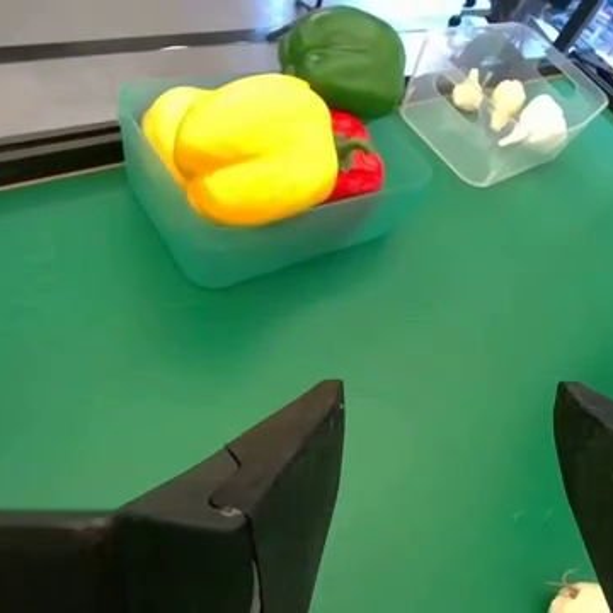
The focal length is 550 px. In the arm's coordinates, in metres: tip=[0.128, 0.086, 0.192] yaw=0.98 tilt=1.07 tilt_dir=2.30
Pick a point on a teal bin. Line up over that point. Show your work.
Teal bin: at (225, 256)
Going straight down, the gripper lands at: (224, 601)
Gap right in the image: about -0.038 m
Gap up in the image: about 0.173 m
Image right, in the arm's axes = (cos(yaw), sin(yaw)) = (cos(0.98), sin(0.98)) = (0.557, 0.830)
Image up, in the arm's axes = (-sin(yaw), cos(yaw)) = (-0.830, 0.557)
Move = gap right * image right + gap up * image up = -0.038 * (0.557, 0.830) + 0.173 * (-0.830, 0.557) = (-0.165, 0.065) m
Target = tip + move = (0.128, 0.086) + (-0.165, 0.065) = (-0.037, 0.151) m
Length of the move = sqrt((-0.165)^2 + 0.065^2) = 0.177 m
Lined up already (within 0.02 m)? 0.177 >= 0.02, so no
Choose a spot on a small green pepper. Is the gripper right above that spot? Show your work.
Small green pepper: at (341, 48)
Going straight down, the gripper lands at: (224, 601)
Gap right in the image: about -0.002 m
Gap up in the image: about 0.303 m
Image right, in the arm's axes = (cos(yaw), sin(yaw)) = (cos(0.98), sin(0.98)) = (0.557, 0.830)
Image up, in the arm's axes = (-sin(yaw), cos(yaw)) = (-0.830, 0.557)
Move = gap right * image right + gap up * image up = -0.002 * (0.557, 0.830) + 0.303 * (-0.830, 0.557) = (-0.253, 0.167) m
Target = tip + move = (0.128, 0.086) + (-0.253, 0.167) = (-0.125, 0.253) m
Length of the move = sqrt((-0.253)^2 + 0.167^2) = 0.303 m
Lined up (within 0.02 m)? 0.303 >= 0.02, so no
